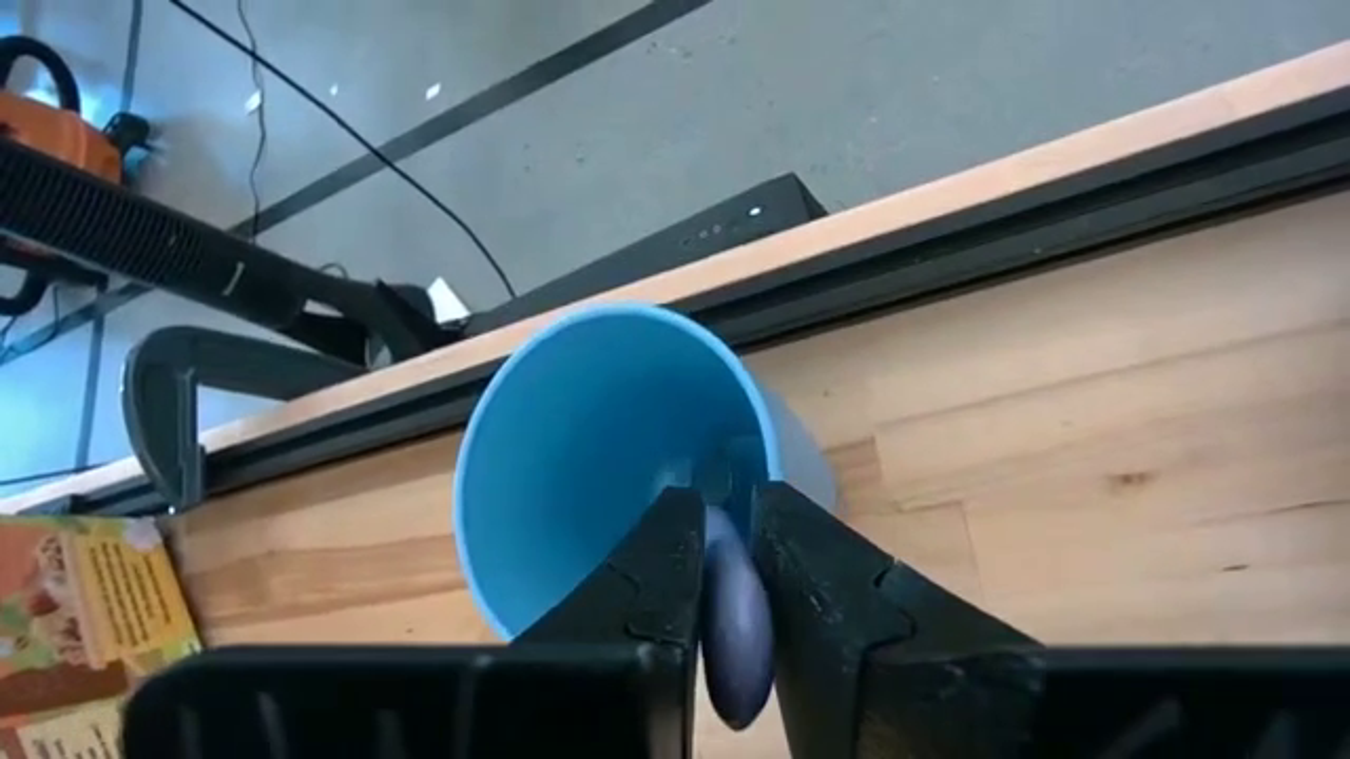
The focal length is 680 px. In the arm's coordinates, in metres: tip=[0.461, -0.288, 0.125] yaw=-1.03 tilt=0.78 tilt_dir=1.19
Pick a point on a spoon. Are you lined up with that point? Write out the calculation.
Spoon: at (733, 601)
Going straight down, the gripper lands at: (904, 524)
Error right in the image ≈ 0.009 m (as if seen from straight overhead; perspective puts the point's pixel left of the landing spot)
Error up in the image ≈ -0.014 m
Image right, in the arm's axes = (cos(yaw), sin(yaw)) = (cos(-1.03), sin(-1.03)) = (0.515, -0.857)
Image up, in the arm's axes = (-sin(yaw), cos(yaw)) = (0.857, 0.515)
Move = error right × image right + error up × image up = 0.009 × (0.515, -0.857) + (-0.014) × (0.857, 0.515) = (-0.007, -0.015) m
Target = tip + move = (0.461, -0.288) + (-0.007, -0.015) = (0.454, -0.303) m
Distance to move = √((-0.007)² + (-0.015)²) = 0.017 m
Lined up (within 0.02 m)? 0.017 < 0.02, so yes
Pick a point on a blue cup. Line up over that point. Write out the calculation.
Blue cup: at (602, 456)
Going straight down, the gripper lands at: (904, 524)
Error right in the image ≈ -0.065 m
Error up in the image ≈ 0.017 m
Image right, in the arm's axes = (cos(yaw), sin(yaw)) = (cos(-1.03), sin(-1.03)) = (0.515, -0.857)
Image up, in the arm's axes = (-sin(yaw), cos(yaw)) = (0.857, 0.515)
Move = error right × image right + error up × image up = -0.065 × (0.515, -0.857) + 0.017 × (0.857, 0.515) = (-0.019, 0.064) m
Target = tip + move = (0.461, -0.288) + (-0.019, 0.064) = (0.442, -0.224) m
Distance to move = √((-0.019)² + 0.064²) = 0.067 m
Lined up before moving (within 0.02 m)? 0.067 ≥ 0.02, so no
